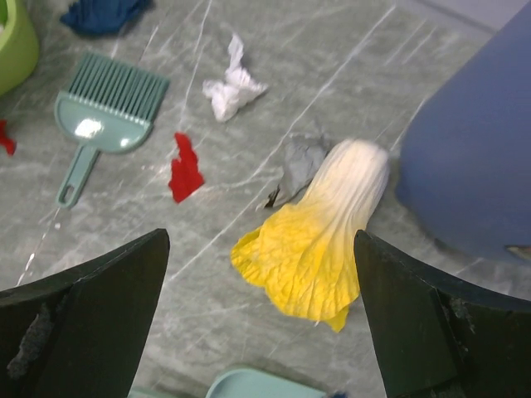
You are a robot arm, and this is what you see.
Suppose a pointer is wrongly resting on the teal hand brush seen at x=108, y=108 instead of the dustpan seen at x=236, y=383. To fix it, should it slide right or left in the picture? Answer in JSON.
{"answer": "right"}
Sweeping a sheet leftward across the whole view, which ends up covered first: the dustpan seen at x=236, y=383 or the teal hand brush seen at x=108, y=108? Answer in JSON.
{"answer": "the dustpan"}
